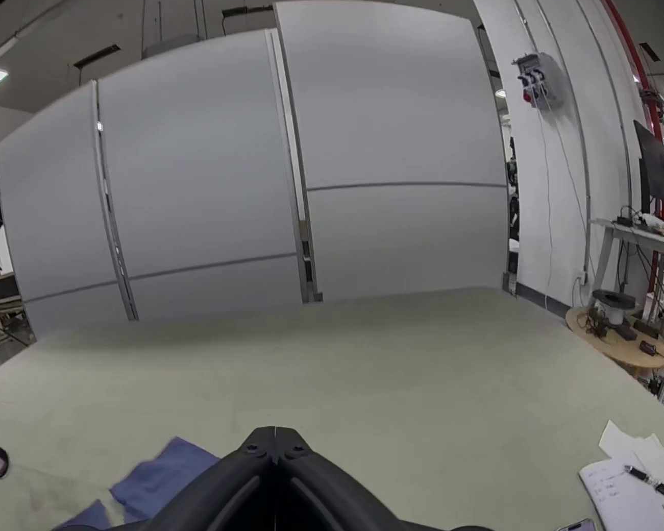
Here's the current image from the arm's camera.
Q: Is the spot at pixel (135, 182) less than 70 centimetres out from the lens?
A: No.
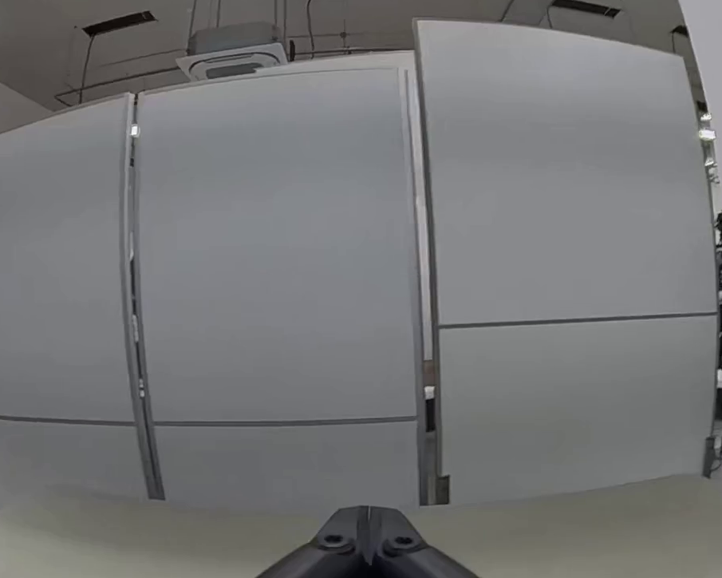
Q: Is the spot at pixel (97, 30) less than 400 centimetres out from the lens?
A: No.
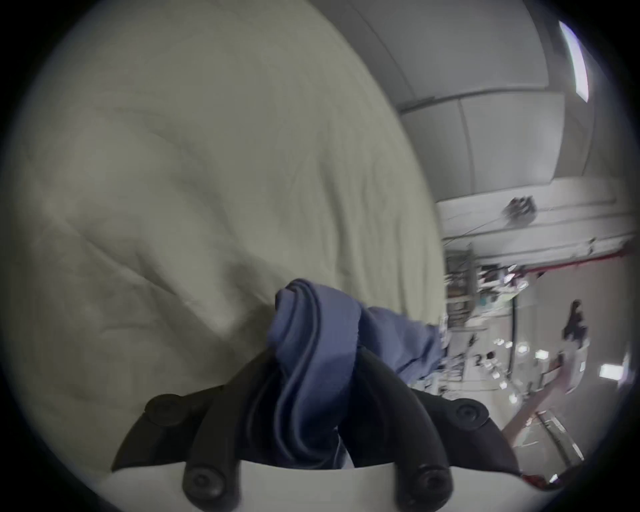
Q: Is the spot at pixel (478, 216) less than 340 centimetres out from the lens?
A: Yes.
